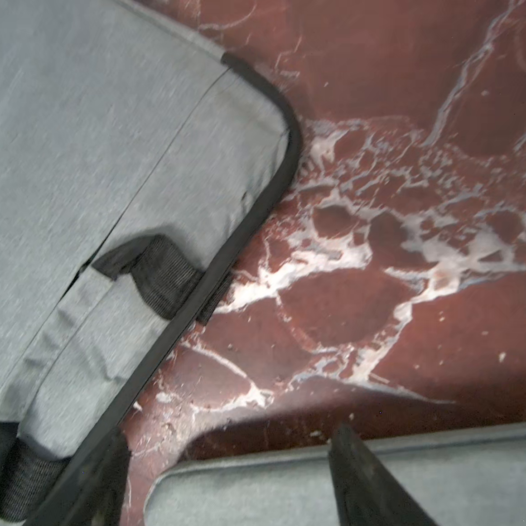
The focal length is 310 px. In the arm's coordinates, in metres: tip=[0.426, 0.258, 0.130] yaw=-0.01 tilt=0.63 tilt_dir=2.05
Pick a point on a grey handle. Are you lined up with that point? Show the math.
Grey handle: pixel (147, 272)
Spot straight below the gripper: (285, 364)
Error right in the image ≈ -0.088 m
Error up in the image ≈ 0.057 m
Image right, in the arm's axes = (cos(yaw), sin(yaw)) = (cos(-0.01), sin(-0.01)) = (1.000, -0.010)
Image up, in the arm's axes = (-sin(yaw), cos(yaw)) = (0.010, 1.000)
Move = error right * image right + error up * image up = -0.088 * (1.000, -0.010) + 0.057 * (0.010, 1.000) = (-0.087, 0.058) m
Target = tip + move = (0.426, 0.258) + (-0.087, 0.058) = (0.339, 0.316) m
Length of the move = sqrt((-0.087)^2 + 0.058^2) = 0.105 m
Lined up (within 0.02 m)? 0.105 >= 0.02, so no
